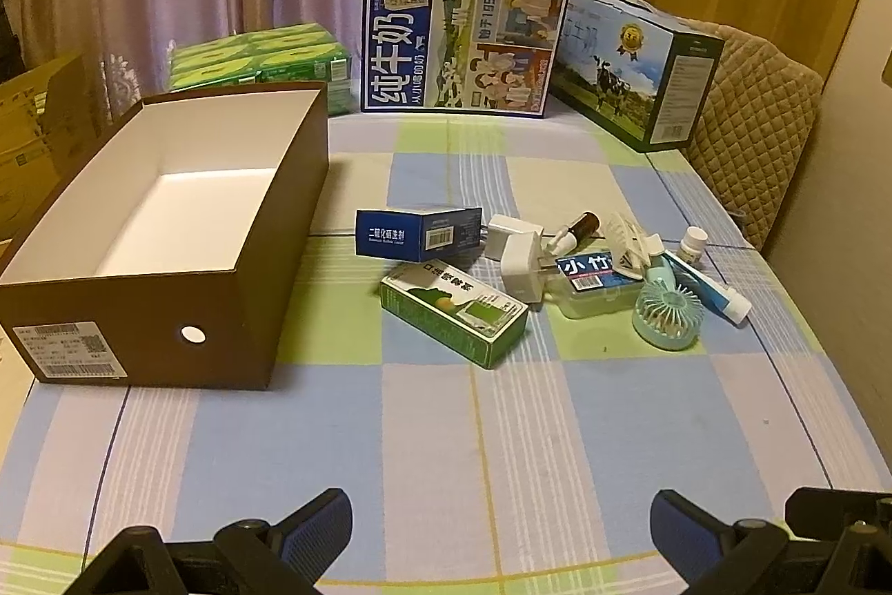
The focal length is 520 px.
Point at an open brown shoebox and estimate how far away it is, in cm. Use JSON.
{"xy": [170, 236], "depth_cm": 46.0}
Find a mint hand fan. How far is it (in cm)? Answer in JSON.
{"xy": [668, 310], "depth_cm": 44.0}
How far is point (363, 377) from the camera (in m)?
0.388
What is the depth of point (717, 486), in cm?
36.5
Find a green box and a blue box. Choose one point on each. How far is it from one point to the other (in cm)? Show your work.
Green box: at (454, 312), depth ≈ 40.4 cm
Blue box: at (419, 232), depth ≈ 38.3 cm
Difference in the image plane ≈ 6.6 cm
Depth difference = 40.4 − 38.3 = 2.1 cm
Total distance = √(difference in the image plane² + depth difference²) = √(6.6² + 2.1²) = 6.9 cm
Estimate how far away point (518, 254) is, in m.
0.434
